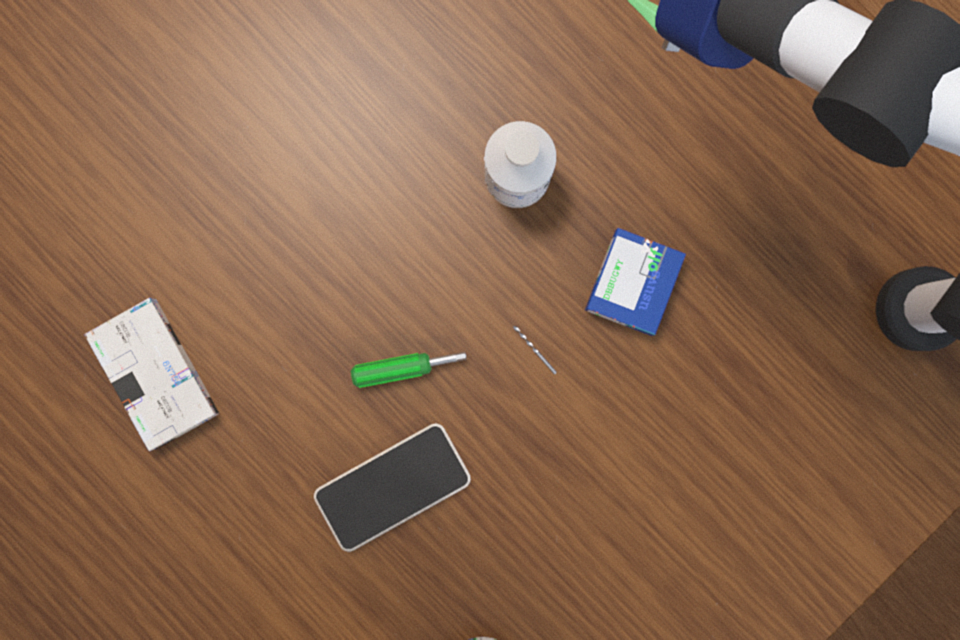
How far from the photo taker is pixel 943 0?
2022 millimetres

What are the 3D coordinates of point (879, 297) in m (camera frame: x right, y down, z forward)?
(0.395, -0.022, 1.145)

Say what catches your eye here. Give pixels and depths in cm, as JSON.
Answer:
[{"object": "phone", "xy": [392, 487], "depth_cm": 114.1}, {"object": "box", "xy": [151, 374], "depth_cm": 112.9}]

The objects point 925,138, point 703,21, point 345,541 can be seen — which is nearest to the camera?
point 925,138

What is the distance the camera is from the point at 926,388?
45.35 inches

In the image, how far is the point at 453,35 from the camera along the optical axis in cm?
116.8

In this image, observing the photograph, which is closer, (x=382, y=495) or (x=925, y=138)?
(x=925, y=138)

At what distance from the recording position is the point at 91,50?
1168 mm

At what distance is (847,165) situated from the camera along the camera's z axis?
116.2cm

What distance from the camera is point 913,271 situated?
1.12 metres

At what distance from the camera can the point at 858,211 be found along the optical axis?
1.16 metres

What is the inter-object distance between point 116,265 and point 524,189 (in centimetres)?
42.2

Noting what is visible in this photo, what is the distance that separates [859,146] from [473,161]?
1.808 feet

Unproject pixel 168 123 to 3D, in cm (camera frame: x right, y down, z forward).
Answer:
(-31.3, -19.8, 116.5)

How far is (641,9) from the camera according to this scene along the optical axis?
80.8 cm

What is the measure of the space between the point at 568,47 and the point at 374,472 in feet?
1.53

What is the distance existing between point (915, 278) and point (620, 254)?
0.29m

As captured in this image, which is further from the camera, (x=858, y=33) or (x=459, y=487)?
(x=459, y=487)
